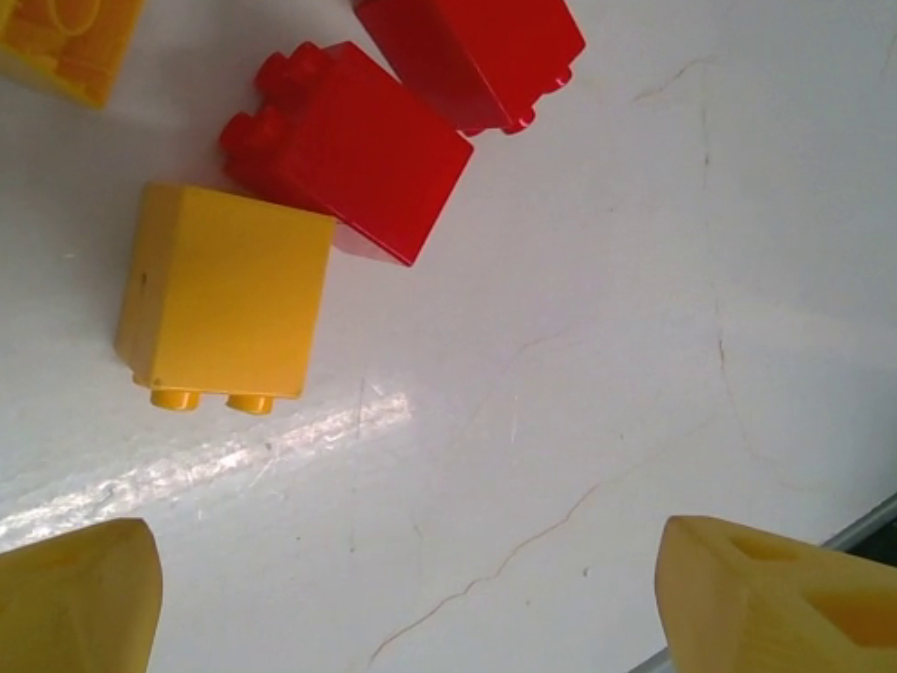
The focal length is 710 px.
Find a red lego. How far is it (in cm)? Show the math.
Location: (349, 156)
Edge pixels: (311, 211), (386, 70)
Size in pixels = √((386 - 311)² + (211 - 70)²) = 160 px
Actual size ≈ 3.3 cm
Depth = focal length · actual size / size in pixels = 710 · 3.3 / 160 = 14.6 cm
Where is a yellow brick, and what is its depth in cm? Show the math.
Location: (223, 292)
Edge pixels: (203, 394), (241, 197)
Size in pixels = √((241 - 203)² + (394 - 197)²) = 201 px
Actual size ≈ 3.8 cm
Depth = focal length · actual size / size in pixels = 710 · 3.8 / 201 = 13.4 cm
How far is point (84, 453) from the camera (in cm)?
15.6
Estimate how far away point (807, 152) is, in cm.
28.9
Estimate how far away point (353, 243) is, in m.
0.162
